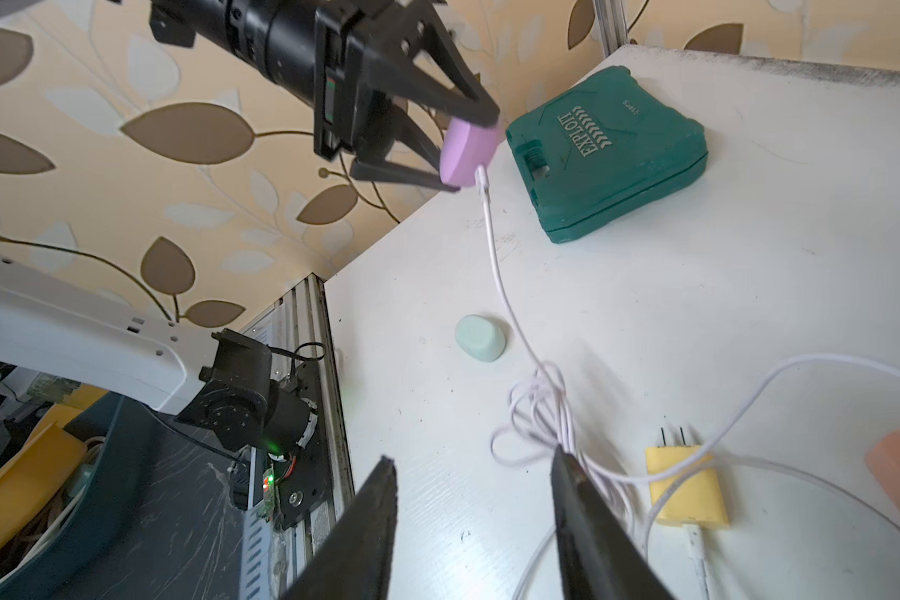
### In the camera's picture, would you move the gripper up or down to point at the dark green plastic tool case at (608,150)?
The answer is up.

### Could you work out how far sideways the hand needs to shift to line up with the dark green plastic tool case? Roughly is fine.
16 centimetres right or so.

### In a straight line, how far is the yellow two-pin wall adapter from the fingertips? Roughly is fine.
Distance is 22 centimetres.

### Estimate the distance between the camera and the dark green plastic tool case. Roughly is fine.
I'd estimate 42 centimetres.

